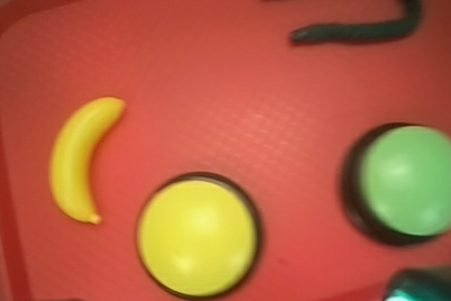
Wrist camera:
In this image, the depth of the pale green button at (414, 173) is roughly twenty-three centimetres.
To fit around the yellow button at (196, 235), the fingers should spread eight centimetres.
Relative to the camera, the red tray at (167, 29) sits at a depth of twenty-eight centimetres.
